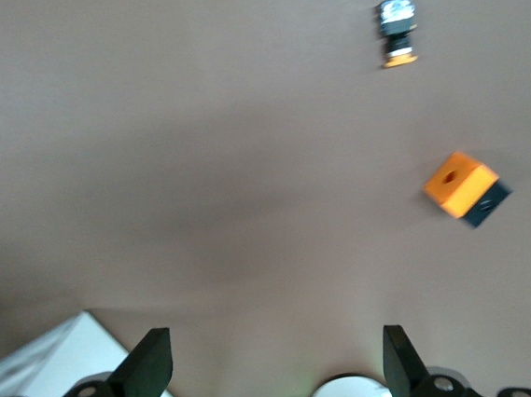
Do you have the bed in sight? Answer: no
On which side, left or right, of the fingers is the orange block near <459, 184>? If something is missing from the image, reply "null". Answer: right
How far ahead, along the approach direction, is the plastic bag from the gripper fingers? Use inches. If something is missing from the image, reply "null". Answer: null
